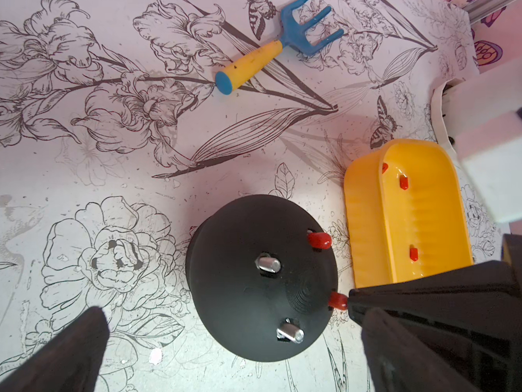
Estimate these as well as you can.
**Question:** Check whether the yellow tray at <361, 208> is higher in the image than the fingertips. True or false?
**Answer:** True.

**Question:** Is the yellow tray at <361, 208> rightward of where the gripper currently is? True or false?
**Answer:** True.

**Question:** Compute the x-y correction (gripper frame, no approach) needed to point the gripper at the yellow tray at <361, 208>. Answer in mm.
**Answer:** Right 153 millimetres / down 91 millimetres.

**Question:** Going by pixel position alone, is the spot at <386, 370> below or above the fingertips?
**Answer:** Below.

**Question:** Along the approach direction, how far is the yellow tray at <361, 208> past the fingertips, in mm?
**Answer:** Approximately 206 millimetres.

